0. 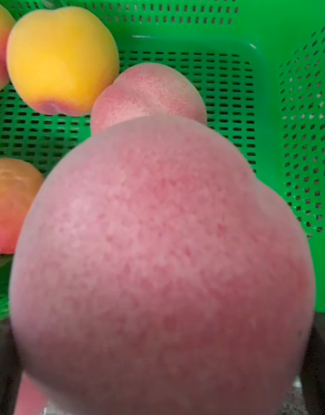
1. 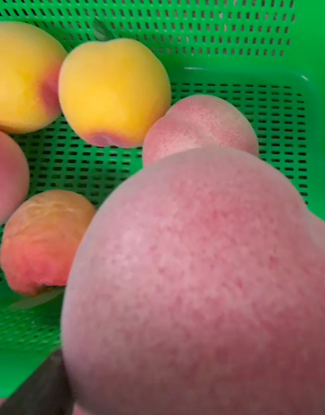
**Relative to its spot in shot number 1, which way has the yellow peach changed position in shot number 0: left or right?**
Left

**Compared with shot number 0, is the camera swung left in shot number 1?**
Yes

